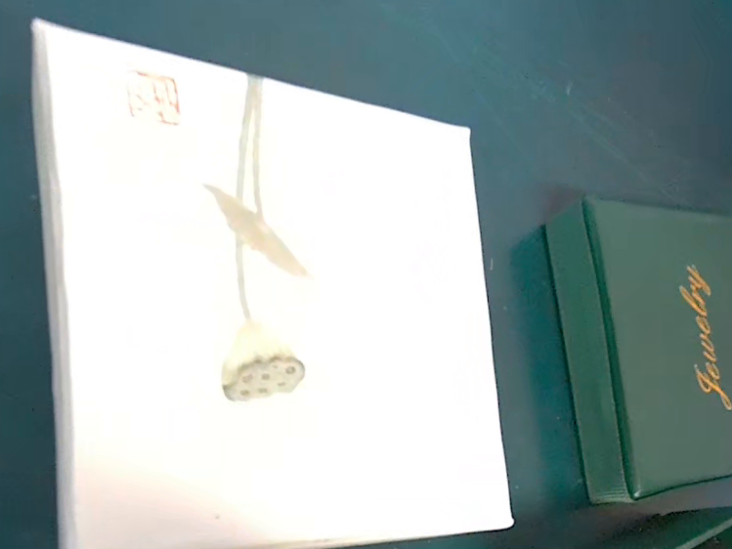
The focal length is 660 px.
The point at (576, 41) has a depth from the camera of 0.237 meters.
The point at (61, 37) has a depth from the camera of 0.126 meters.
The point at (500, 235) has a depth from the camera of 0.200 meters.
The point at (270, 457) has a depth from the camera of 0.117 meters.
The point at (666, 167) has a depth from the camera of 0.241 meters.
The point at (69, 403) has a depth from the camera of 0.107 meters.
